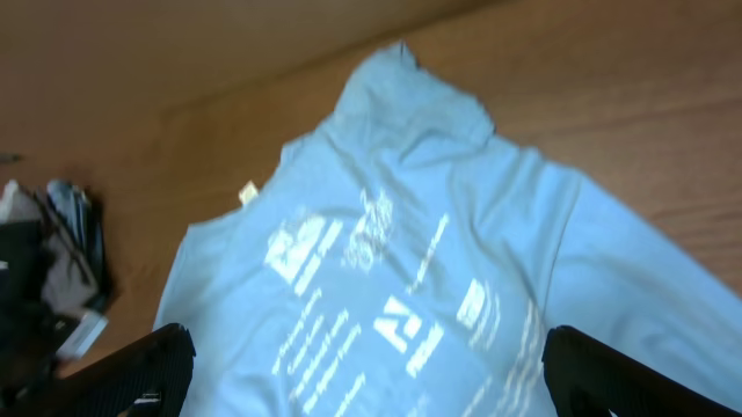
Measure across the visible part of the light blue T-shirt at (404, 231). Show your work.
Physical size ~ 54.3 cm
Endpoints: (188, 231), (656, 231)
Apparent size = 656 - 188 = 468 px
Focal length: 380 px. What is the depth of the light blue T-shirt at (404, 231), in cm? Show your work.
Distance = focal length * physical size / apparent size = 380 * 54.3 / 468 = 44.1 cm
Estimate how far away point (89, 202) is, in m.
0.61
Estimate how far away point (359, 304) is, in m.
0.41
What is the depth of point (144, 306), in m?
0.54
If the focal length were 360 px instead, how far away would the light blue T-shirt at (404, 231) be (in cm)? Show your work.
Distance = focal length * physical size / apparent size = 360 * 54.3 / 468 = 41.8 cm
